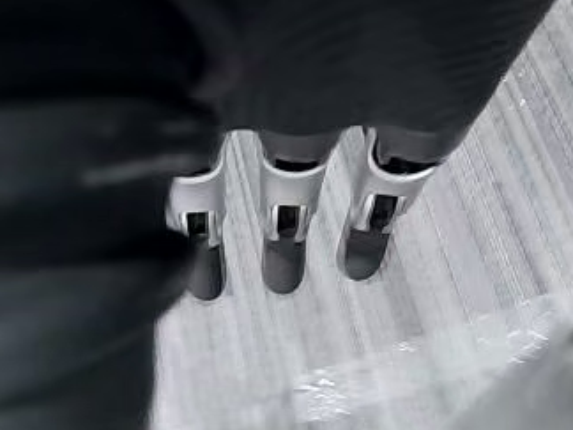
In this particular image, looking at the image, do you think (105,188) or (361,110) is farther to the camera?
(361,110)

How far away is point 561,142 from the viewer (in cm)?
59.8

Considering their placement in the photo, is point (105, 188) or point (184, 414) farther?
point (184, 414)

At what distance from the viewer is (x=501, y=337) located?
0.536 m

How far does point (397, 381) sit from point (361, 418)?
5.5 cm

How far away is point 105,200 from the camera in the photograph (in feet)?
0.164

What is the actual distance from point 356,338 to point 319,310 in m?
0.056

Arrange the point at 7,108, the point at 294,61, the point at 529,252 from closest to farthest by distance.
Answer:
the point at 7,108, the point at 294,61, the point at 529,252

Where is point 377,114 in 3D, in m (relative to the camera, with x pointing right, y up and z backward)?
(0.013, 0.014, -0.082)

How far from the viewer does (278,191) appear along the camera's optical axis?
0.141m

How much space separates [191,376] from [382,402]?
0.242 metres

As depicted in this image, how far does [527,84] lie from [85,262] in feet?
2.188

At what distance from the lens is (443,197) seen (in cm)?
61.9

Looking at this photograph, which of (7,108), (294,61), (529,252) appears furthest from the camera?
(529,252)

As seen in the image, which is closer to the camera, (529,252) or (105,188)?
(105,188)

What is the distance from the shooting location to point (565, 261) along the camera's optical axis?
1.795ft

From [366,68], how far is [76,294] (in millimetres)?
45

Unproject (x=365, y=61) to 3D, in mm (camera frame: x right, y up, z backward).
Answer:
(9, 18, -70)

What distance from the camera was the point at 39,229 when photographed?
46 mm

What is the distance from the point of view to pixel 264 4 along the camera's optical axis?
0.057m

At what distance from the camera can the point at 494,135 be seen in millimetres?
628

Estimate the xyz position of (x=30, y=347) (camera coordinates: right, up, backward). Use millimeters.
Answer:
(-23, -12, -46)
